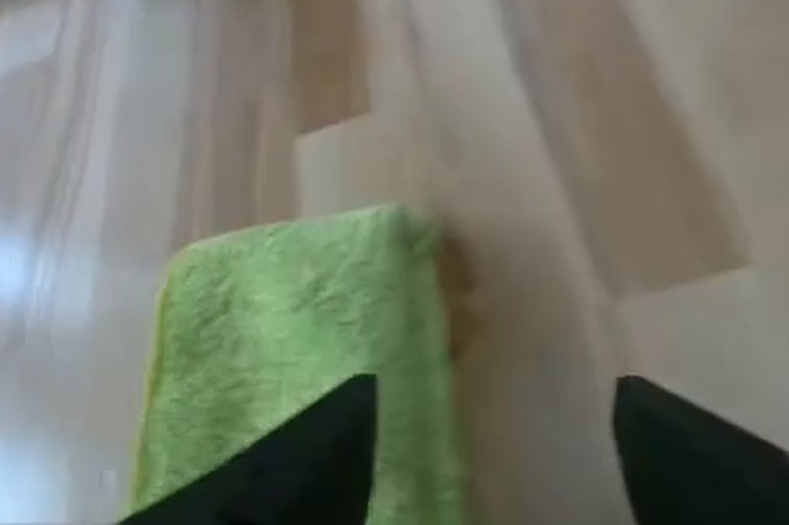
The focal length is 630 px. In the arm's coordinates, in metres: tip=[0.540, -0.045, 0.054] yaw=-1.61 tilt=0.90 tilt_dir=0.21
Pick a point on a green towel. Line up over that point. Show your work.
Green towel: pixel (301, 305)
Spot straight below the gripper: (562, 486)
Error right in the picture ≈ -0.069 m
Error up in the picture ≈ 0.052 m
Picture right, in the arm's axes = (cos(yaw), sin(yaw)) = (cos(-1.61), sin(-1.61)) = (-0.039, -0.999)
Picture up, in the arm's axes = (-sin(yaw), cos(yaw)) = (0.999, -0.039)
Move = error right × picture right + error up × picture up = -0.069 × (-0.039, -0.999) + 0.052 × (0.999, -0.039) = (0.055, 0.067) m
Target = tip + move = (0.540, -0.045) + (0.055, 0.067) = (0.595, 0.022) m
Length of the move = √(0.055² + 0.067²) = 0.087 m
Lined up before the move (within 0.02 m)? 0.087 ≥ 0.02, so no
